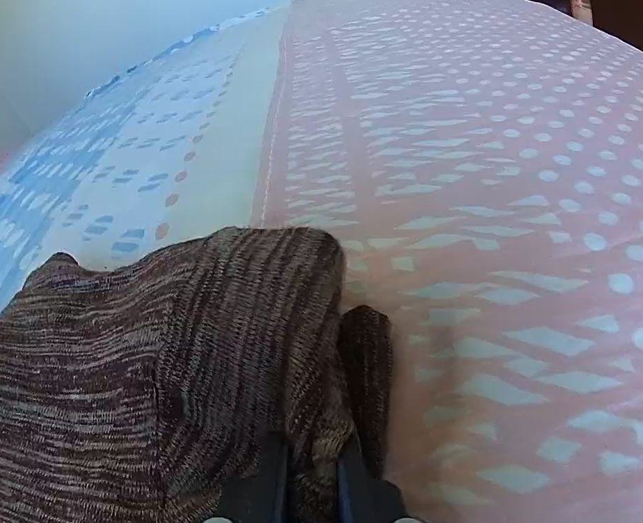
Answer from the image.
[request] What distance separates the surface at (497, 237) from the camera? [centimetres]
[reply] Somewhere near 16.5 cm.
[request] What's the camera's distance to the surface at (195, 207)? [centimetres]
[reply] 26.5 cm from the camera.
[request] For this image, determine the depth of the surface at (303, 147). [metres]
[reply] 0.275 m from the camera.
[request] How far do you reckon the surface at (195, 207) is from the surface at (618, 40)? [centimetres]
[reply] Just about 42.7 cm.
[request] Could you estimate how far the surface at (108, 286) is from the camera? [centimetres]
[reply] It's about 16.1 cm away.
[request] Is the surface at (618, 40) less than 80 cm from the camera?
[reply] Yes.
